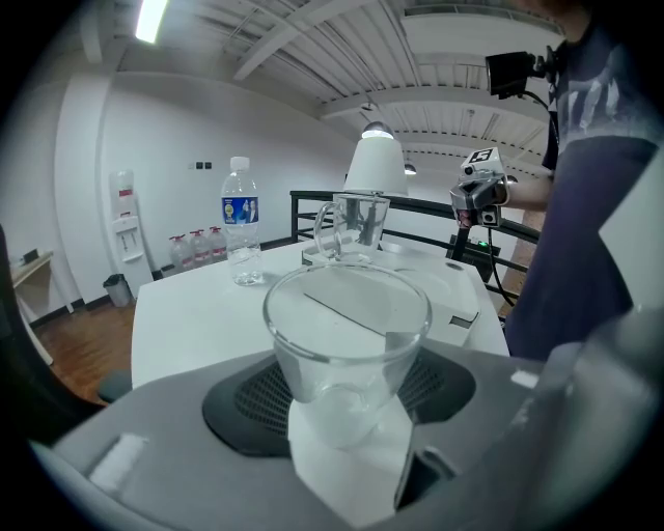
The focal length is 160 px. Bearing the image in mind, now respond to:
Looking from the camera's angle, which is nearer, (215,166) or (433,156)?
(215,166)

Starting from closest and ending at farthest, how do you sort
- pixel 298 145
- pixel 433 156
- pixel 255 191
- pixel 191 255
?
pixel 255 191 < pixel 191 255 < pixel 298 145 < pixel 433 156

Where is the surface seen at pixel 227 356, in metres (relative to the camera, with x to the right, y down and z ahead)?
(-0.121, 0.104, 0.138)

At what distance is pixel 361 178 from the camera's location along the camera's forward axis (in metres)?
0.419

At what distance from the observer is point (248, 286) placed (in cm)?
27.2

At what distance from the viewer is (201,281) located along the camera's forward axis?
26.1cm

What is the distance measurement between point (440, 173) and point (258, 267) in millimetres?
5223

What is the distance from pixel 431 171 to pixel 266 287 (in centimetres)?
522.9

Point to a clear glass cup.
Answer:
(344,332)

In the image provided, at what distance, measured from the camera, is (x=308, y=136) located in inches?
97.12

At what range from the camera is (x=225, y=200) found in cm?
21.1

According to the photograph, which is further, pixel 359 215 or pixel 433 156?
pixel 433 156

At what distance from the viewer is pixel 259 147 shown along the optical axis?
1.932m

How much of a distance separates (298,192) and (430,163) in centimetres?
445.8

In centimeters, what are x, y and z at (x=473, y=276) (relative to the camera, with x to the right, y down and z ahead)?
(44.4, 4.5, 41.2)

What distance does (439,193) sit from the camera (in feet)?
12.379

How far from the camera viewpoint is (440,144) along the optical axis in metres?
2.700

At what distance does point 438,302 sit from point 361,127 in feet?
14.903
